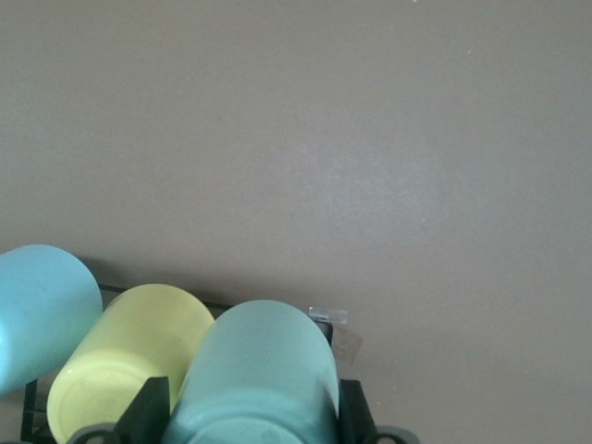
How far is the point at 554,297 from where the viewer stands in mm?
349

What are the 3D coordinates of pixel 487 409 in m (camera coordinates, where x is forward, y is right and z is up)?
(0.347, 0.152, -0.149)

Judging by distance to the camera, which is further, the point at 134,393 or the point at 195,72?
the point at 195,72

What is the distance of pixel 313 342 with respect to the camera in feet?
0.600

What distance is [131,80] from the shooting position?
0.344 m

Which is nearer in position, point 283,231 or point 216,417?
point 216,417

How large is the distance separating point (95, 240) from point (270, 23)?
0.713 feet

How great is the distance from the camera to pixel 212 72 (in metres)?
0.345

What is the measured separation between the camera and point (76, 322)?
9.25 inches

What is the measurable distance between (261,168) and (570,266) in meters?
0.255

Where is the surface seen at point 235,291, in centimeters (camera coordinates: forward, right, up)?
(34.4, -4.8, -5.5)

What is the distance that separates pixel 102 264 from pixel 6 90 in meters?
0.155

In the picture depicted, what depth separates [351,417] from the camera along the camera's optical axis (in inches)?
4.96

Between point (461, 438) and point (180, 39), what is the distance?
1.262ft

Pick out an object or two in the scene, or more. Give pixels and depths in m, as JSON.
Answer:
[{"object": "mint-green cup", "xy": [249, 421], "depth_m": 0.125}]

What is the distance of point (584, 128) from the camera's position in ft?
1.149

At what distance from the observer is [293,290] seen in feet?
1.130

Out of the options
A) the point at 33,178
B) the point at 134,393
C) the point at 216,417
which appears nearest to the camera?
the point at 216,417
